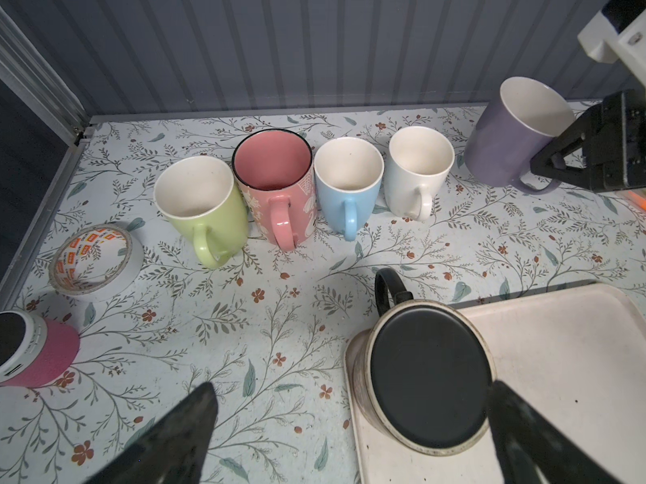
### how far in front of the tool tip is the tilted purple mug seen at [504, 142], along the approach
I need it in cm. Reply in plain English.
Looking down the gripper's axis, the fingertips are behind the tilted purple mug seen at [504, 142] by 24.3 cm.

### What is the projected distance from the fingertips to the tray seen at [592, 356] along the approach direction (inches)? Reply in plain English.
The forward distance from the fingertips along the gripper's pointing direction to the tray seen at [592, 356] is 6.6 in.

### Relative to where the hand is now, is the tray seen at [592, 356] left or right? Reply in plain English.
The side of the gripper that the tray seen at [592, 356] is on is the right.

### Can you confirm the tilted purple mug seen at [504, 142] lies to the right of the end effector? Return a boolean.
true

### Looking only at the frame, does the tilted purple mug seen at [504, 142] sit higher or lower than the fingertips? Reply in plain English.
In the frame, the tilted purple mug seen at [504, 142] appears higher than the fingertips.

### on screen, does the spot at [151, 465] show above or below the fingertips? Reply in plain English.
The spot at [151, 465] appears below the fingertips in the shot.

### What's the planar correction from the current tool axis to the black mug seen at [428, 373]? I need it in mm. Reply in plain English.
The in-plane displacement from the gripper axis to the black mug seen at [428, 373] amounts to 60 mm to the right and 87 mm down.

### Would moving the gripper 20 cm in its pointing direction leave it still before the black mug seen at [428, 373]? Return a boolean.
false

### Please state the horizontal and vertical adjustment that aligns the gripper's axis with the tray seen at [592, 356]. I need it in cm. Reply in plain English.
Aligning the claw with the tray seen at [592, 356] in gripper coordinates takes 29.2 cm to the right and 17.2 cm down.

